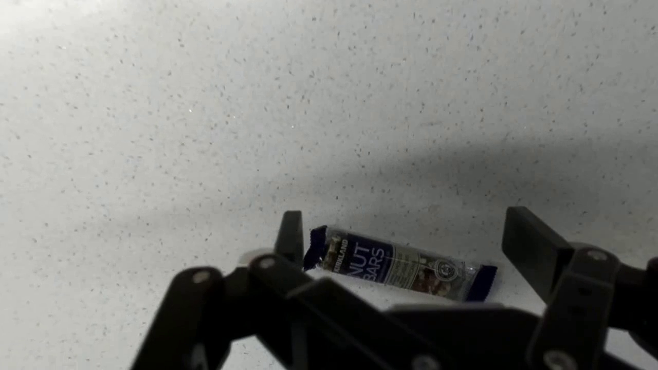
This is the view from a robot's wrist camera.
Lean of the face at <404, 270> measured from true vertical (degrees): 85
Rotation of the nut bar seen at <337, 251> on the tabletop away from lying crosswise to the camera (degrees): 13
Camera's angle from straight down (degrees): 18
